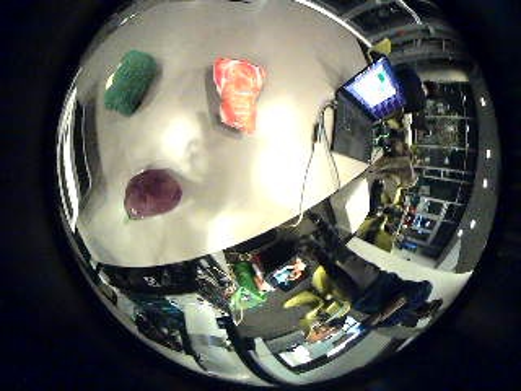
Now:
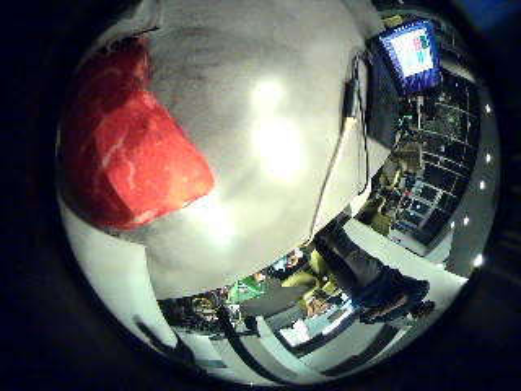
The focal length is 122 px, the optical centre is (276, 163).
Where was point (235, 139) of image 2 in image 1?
[265, 151]
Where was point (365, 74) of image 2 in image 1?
[331, 115]
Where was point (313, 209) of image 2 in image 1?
[300, 191]
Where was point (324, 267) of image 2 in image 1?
[328, 283]
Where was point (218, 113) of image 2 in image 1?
[260, 142]
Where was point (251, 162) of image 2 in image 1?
[270, 160]
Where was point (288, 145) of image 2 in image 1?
[285, 155]
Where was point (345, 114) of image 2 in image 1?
[314, 141]
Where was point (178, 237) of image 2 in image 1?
[235, 191]
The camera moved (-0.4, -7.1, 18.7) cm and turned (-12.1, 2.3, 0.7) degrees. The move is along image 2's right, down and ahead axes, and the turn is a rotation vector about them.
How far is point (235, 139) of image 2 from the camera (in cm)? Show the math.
Match in image 1: (265, 151)
Lens distortion: small
Without the rotation = (265, 151) rotated by (12.1, -2.3, -0.7) degrees = (259, 124)
Shift in x = 259 - 235 = 24 px
Pixels from centre = 259 - 276 = -17 px
Depth = (focal length * move right - pixels from centre * move ahead) / shift = (122 * (-0.4) - (-17) * 18.7) / 24 = (-48.8 - (-317.9)) / 24 = 269.1 / 24 = 11.2 cm
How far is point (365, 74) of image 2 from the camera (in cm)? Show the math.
Match in image 1: (331, 115)
Lens distortion: too large to triangulate
Depth ≈ 18.5 cm
